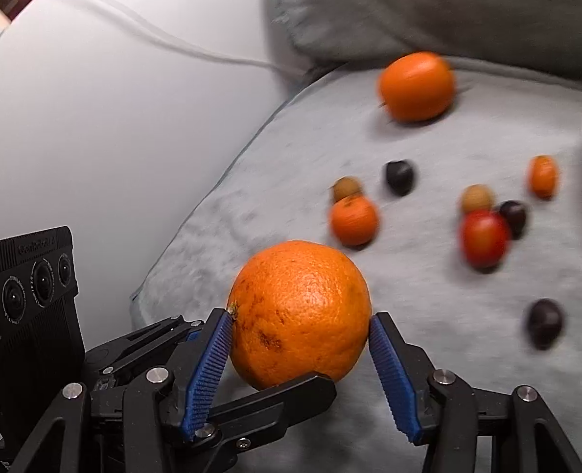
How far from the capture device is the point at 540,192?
0.147 metres

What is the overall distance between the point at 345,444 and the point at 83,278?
1.222 ft

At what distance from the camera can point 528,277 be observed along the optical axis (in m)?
0.132

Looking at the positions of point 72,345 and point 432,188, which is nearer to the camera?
point 72,345

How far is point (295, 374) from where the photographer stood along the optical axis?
10.1 centimetres

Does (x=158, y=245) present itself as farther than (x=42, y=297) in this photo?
Yes

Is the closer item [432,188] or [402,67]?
[432,188]

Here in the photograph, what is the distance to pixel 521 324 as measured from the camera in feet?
0.399

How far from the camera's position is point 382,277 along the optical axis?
190mm

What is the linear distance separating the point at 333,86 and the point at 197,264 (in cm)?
29.3

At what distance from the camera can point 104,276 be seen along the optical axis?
0.352 m

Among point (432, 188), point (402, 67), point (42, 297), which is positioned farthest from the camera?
point (402, 67)

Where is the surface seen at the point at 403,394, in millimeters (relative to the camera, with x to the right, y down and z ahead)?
(30, 43, 70)

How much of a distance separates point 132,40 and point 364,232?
355 mm

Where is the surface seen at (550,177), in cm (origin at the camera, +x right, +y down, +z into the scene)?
(16.7, -3.9, 13.8)

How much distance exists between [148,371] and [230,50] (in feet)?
1.365

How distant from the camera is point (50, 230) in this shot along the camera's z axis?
0.109 meters

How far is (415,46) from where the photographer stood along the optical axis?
0.950 feet

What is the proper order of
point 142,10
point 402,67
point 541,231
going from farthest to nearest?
point 142,10
point 402,67
point 541,231

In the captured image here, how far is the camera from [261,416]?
8.3 cm

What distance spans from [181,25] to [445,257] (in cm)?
40.1

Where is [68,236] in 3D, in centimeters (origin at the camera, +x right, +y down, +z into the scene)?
(-12.0, -0.1, 13.0)

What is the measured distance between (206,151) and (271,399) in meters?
0.365
